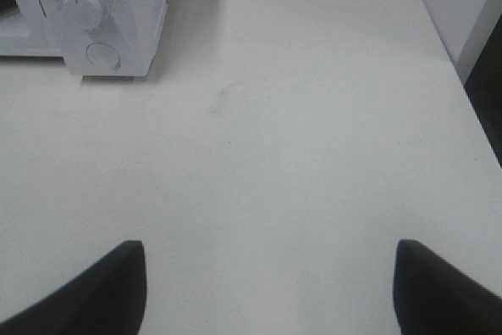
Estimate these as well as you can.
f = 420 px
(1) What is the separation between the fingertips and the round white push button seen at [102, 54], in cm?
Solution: 44.1 centimeters
